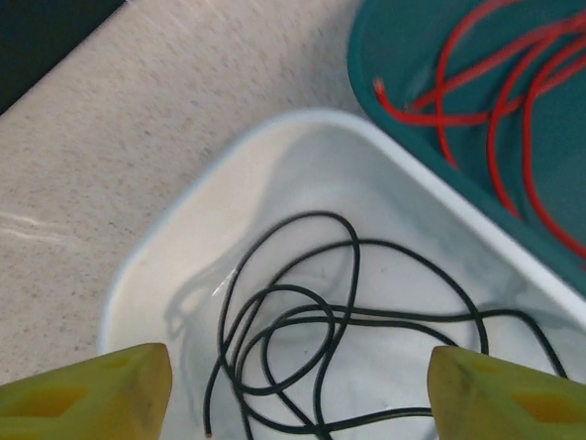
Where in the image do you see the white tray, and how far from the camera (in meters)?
[204,216], 0.189 meters

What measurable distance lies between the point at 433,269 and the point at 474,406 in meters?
0.12

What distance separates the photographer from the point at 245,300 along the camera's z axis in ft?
0.72

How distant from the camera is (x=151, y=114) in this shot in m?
0.29

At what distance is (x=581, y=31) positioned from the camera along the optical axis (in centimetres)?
18.0

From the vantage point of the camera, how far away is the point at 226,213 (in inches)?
7.70

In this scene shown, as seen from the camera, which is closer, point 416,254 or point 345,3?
point 416,254

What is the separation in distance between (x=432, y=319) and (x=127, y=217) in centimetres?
21.7

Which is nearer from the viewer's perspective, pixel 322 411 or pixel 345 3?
pixel 322 411

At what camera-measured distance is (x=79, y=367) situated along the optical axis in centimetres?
7.6

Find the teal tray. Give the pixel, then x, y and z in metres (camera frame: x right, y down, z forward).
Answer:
(373, 48), at (0.035, -0.075, 0.168)

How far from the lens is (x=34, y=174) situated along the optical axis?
33.8 cm

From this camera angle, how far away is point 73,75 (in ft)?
1.15

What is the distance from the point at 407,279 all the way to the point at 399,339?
0.03 metres

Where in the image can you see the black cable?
(318, 215)

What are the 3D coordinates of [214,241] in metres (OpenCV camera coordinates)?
(-0.042, 0.011, 0.204)

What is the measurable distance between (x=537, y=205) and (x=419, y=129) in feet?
0.21

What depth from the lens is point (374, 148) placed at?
14.8 centimetres

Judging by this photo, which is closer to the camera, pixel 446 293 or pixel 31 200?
pixel 446 293

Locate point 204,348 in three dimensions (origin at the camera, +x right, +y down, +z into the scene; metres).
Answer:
(-0.050, 0.073, 0.218)
